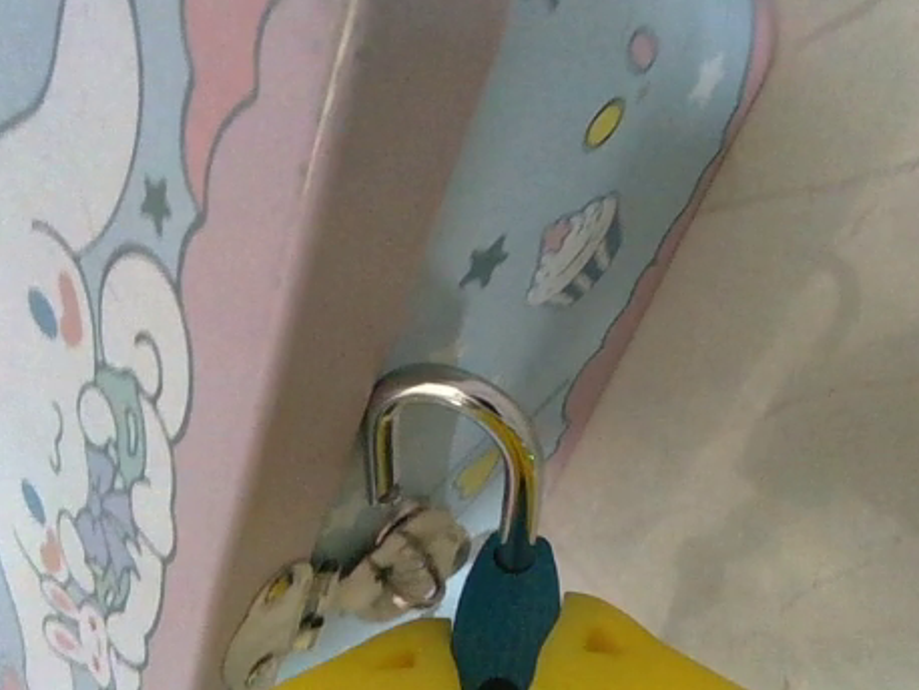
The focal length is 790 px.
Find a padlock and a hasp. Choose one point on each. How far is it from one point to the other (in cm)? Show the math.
Padlock: pixel (502, 614), depth ≈ 8.5 cm
Hasp: pixel (360, 576), depth ≈ 10.4 cm
Offset across the image ≈ 1.8 cm
Depth offset = 10.4 - 8.5 = 1.9 cm
Distance = √(offset across the image² + depth offset²) = √(1.8² + 1.9²) = 2.6 cm
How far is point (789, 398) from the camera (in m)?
0.115
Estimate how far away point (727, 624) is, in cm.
13.0
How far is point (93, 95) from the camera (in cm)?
8.0
